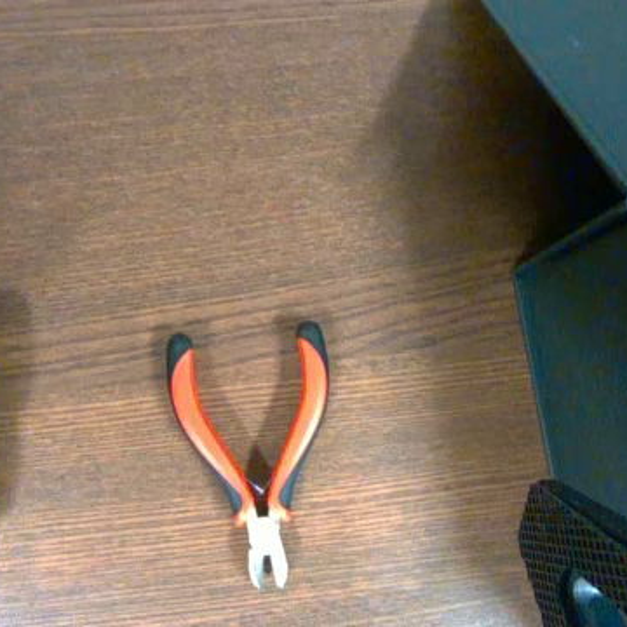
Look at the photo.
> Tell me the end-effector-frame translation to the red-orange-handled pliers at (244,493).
0.2 inches to the left, 3.7 inches down and 4.0 inches forward
